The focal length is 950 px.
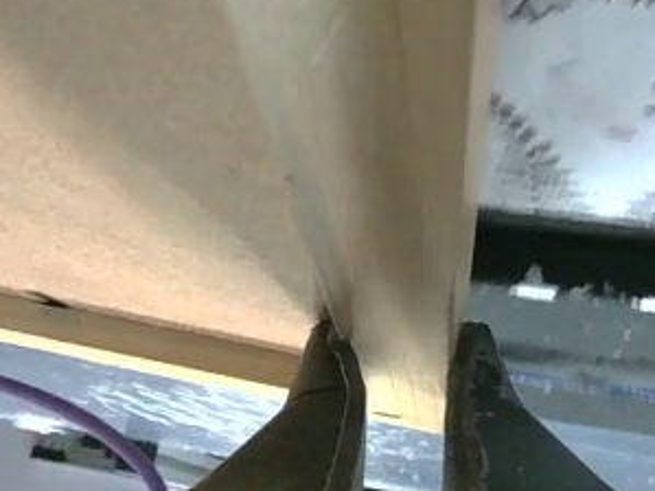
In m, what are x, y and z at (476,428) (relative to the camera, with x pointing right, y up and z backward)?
(0.015, -0.018, -0.096)

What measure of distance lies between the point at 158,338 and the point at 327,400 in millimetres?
142

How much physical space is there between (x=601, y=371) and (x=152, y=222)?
0.364ft

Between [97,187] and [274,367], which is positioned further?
[274,367]

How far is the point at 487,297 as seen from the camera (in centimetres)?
18.3

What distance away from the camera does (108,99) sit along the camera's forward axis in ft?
0.414

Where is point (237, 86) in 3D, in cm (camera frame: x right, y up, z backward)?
(-1.0, 1.9, -11.2)

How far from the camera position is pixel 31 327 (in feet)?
0.805

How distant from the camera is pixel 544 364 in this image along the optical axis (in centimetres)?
22.3

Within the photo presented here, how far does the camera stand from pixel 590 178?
4.93 inches

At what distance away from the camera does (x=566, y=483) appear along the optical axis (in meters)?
0.081

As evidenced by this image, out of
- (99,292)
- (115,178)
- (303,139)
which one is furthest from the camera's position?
(99,292)

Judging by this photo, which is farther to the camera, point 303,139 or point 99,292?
point 99,292

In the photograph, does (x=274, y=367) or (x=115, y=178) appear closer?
(x=115, y=178)

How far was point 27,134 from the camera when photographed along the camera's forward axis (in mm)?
146

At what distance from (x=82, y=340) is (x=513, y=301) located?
11.5 centimetres

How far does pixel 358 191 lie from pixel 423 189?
0.010 meters

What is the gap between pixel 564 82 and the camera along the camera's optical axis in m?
0.104

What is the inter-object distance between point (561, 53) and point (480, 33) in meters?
0.012

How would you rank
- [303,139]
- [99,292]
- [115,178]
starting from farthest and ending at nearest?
[99,292]
[115,178]
[303,139]

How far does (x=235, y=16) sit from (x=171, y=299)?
0.412ft

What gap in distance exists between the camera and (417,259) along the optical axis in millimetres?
131

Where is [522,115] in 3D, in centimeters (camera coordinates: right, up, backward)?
(2.4, 1.6, -11.2)
